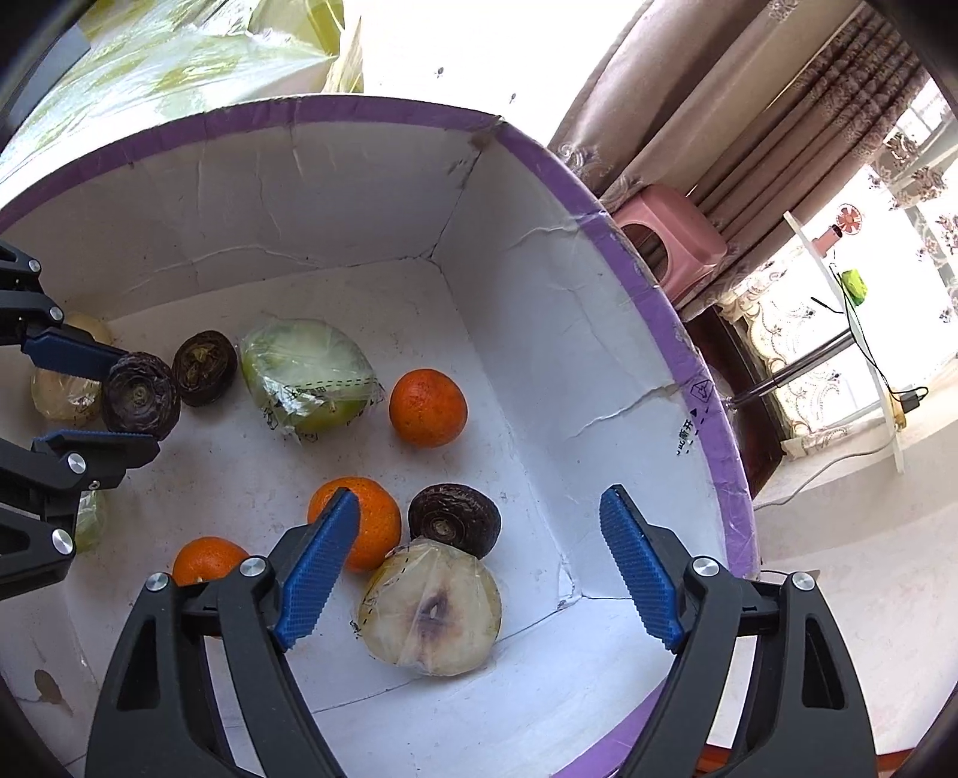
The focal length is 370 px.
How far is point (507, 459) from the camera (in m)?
0.20
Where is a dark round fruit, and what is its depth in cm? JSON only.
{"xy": [454, 514], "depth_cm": 15.2}
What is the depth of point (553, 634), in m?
0.15
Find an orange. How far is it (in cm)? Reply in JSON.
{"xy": [427, 403], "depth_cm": 16.4}
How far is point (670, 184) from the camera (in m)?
0.84
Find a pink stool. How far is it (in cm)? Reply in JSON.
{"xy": [693, 244], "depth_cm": 77.4}
